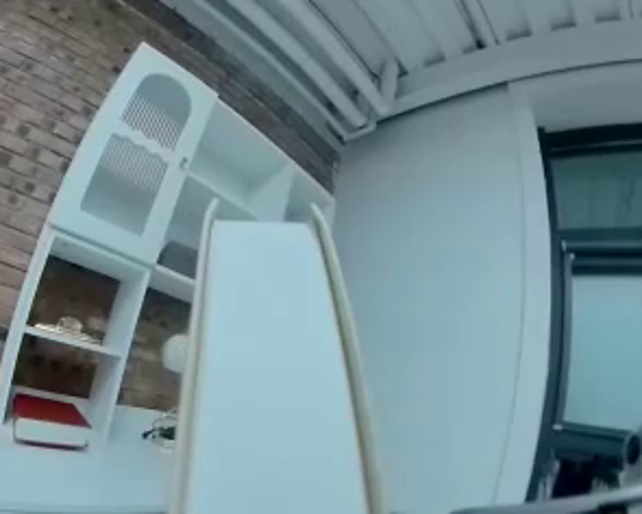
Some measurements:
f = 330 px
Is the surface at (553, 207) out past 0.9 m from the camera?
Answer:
Yes
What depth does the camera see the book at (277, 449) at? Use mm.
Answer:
78 mm
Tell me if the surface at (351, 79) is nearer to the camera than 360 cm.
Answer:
Yes
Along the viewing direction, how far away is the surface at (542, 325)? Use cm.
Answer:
109.6 cm
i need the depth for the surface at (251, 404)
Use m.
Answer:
0.087 m
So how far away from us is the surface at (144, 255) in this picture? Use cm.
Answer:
81.1 cm
